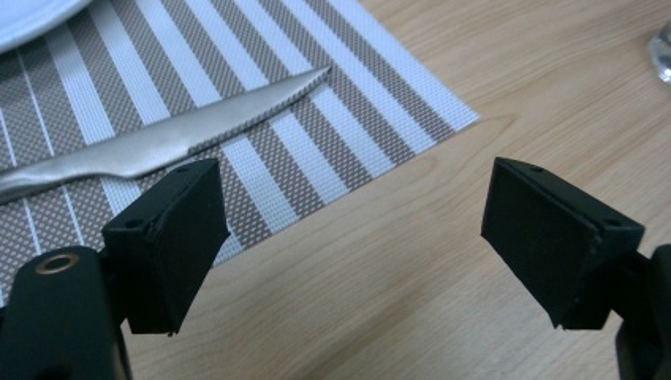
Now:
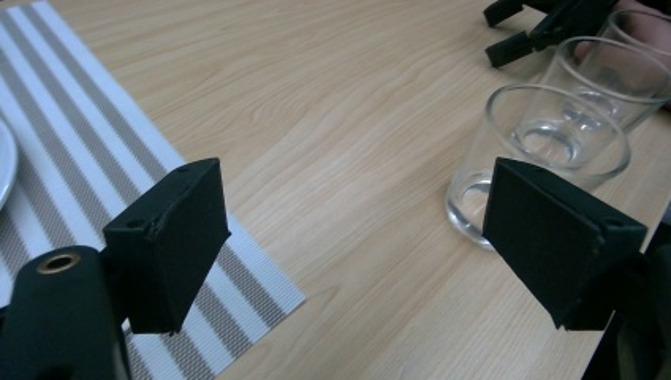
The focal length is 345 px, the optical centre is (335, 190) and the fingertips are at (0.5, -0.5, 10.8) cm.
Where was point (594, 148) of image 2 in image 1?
out of view
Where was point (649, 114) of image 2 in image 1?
out of view
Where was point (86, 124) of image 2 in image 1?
out of view
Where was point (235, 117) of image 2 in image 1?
out of view
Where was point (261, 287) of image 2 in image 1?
[423, 100]
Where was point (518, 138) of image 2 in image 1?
out of view
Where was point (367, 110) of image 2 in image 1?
out of view
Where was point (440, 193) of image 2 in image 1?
[640, 43]
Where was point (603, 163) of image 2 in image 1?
out of view
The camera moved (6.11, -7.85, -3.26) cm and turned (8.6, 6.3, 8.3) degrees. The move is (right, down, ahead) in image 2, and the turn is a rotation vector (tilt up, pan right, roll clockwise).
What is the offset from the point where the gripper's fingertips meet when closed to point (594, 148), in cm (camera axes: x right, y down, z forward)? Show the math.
Match in image 1: out of view, so can't triangulate
Estimated depth ≈ 19.8 cm
Right of the camera ≈ 15.0 cm
Down from the camera ≈ -2.5 cm
From the fingertips = (right, down, depth) - fingertips = (15.0, -2.5, 19.8) - (0.5, -0.5, 10.8) = (14.5, -2.0, 9.0) cm
Would the fingertips close on that exact spot? no
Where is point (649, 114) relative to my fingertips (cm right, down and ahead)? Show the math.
Match in image 1: out of view, so can't triangulate
Estimated depth ≈ 21.9 cm
Right of the camera ≈ 20.2 cm
Down from the camera ≈ -4.8 cm
From the fingertips = (right, down, depth) - fingertips = (20.2, -4.8, 21.9) - (0.5, -0.5, 10.8) = (19.7, -4.3, 11.1) cm
Would the fingertips close on that exact spot? no
